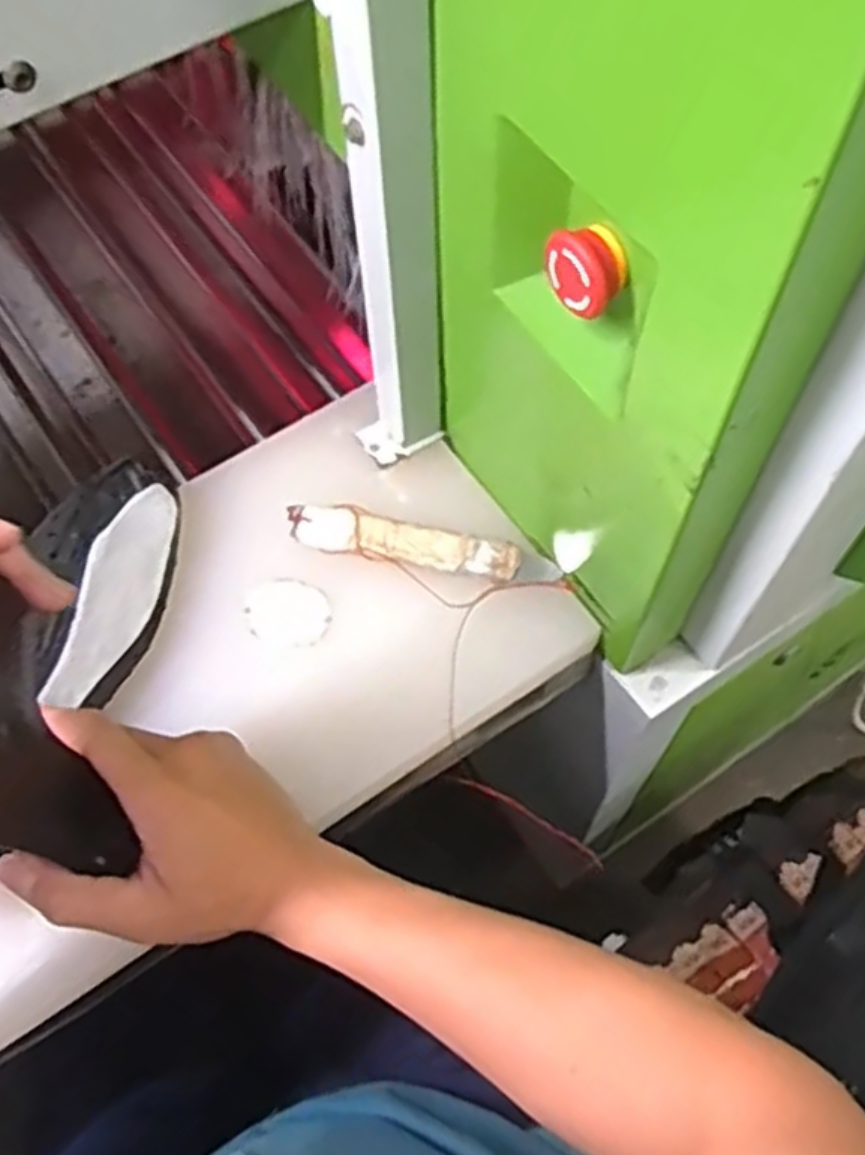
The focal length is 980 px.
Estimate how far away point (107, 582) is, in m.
0.548
